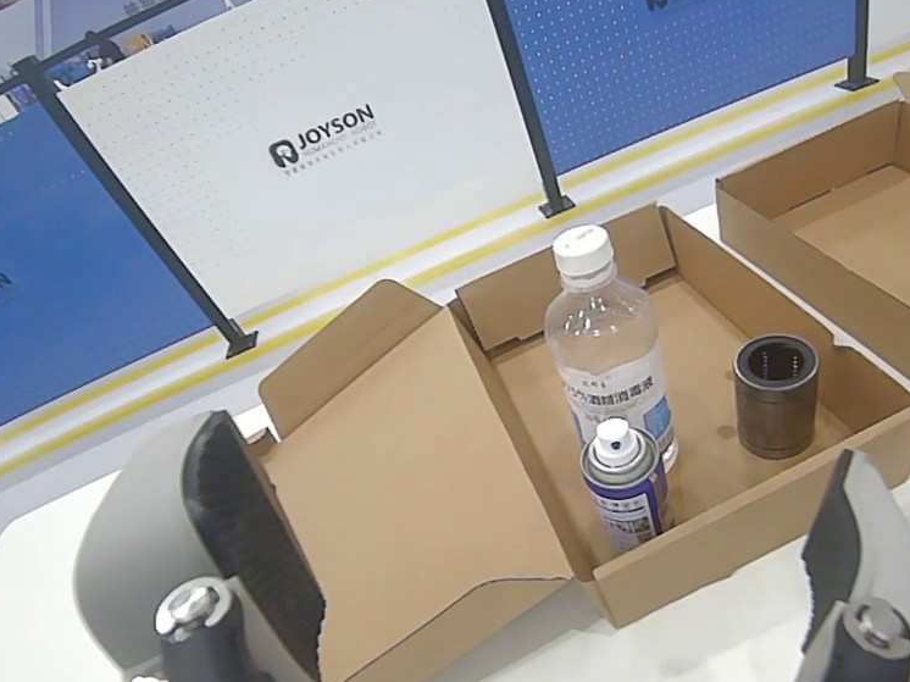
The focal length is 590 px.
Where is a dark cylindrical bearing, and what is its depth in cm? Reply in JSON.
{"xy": [773, 392], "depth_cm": 35.1}
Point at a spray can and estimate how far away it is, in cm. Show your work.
Pixel: (625, 488)
Edge pixels: (590, 495), (665, 465)
Apparent span = √((665 − 590)² + (495 − 465)²) = 81 px
Real span ≈ 4.3 cm
Depth = focal length × real span ÷ apparent span = 590 × 4.3 ÷ 81 = 31.3 cm
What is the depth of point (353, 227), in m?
2.361
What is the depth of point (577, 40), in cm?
214.7
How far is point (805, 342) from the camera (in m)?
0.365
